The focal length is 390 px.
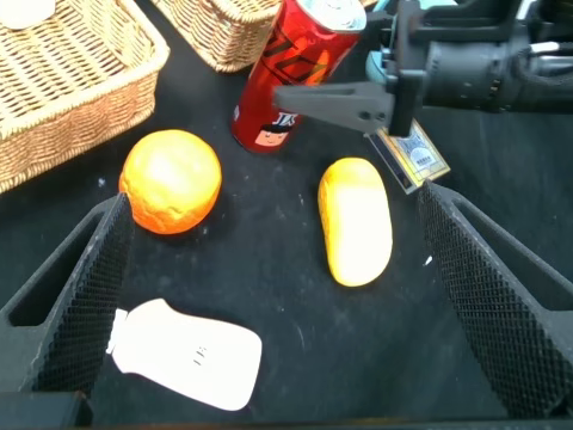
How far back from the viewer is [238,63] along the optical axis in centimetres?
39.6

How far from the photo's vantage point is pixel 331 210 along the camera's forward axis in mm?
342

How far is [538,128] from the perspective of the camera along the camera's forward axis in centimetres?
60.4

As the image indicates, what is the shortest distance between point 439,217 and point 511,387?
0.152 feet

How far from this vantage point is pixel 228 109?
0.376 m

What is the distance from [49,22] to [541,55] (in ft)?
1.236

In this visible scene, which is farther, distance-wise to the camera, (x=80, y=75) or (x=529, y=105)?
(x=80, y=75)

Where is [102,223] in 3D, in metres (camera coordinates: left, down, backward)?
(0.048, 0.002, -0.096)

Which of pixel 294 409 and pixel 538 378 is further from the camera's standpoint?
pixel 294 409

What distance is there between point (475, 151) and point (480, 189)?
0.190 ft

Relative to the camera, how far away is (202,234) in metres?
0.311

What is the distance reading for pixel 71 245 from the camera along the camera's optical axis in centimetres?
8.7

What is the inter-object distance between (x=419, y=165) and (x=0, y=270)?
0.399 metres

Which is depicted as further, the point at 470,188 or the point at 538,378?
the point at 470,188

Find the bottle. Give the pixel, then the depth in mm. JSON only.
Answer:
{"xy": [188, 351], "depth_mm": 243}

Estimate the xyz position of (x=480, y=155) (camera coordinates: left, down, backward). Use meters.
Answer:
(-0.243, -0.075, -0.516)

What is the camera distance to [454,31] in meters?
0.252

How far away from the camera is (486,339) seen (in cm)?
9.8
